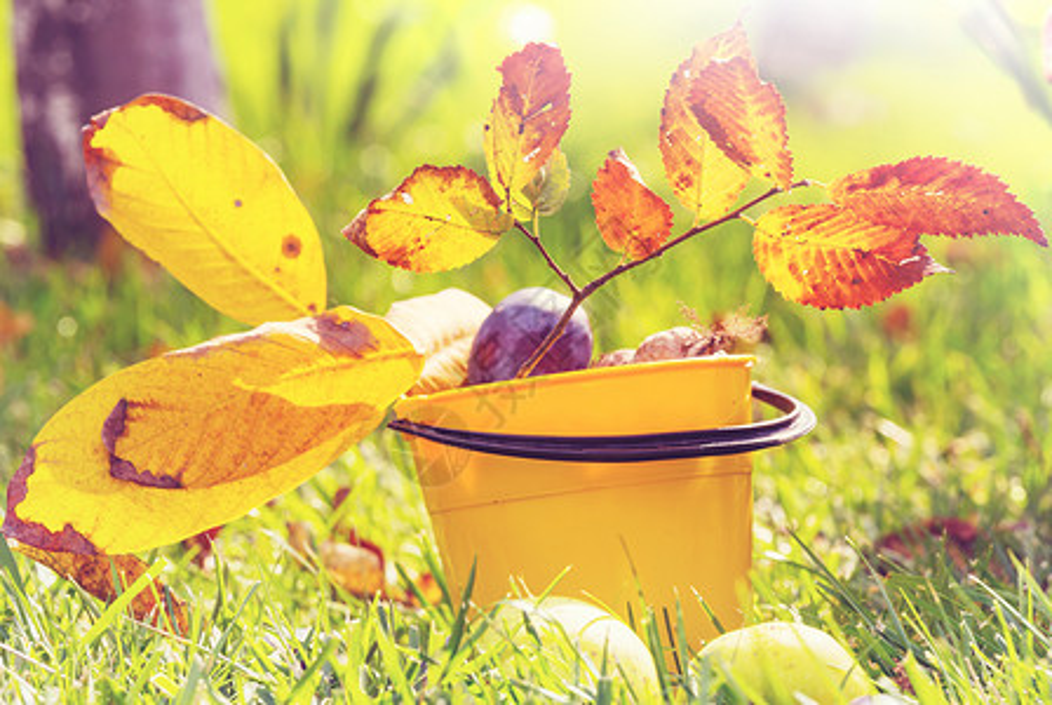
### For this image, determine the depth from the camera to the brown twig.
~24.2 inches

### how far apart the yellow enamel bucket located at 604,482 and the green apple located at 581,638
~2.8 inches

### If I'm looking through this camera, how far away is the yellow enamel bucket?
~24.4 inches

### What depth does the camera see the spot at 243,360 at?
~23.3 inches

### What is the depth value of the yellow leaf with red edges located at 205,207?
~25.2 inches

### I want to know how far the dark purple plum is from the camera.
~24.5 inches

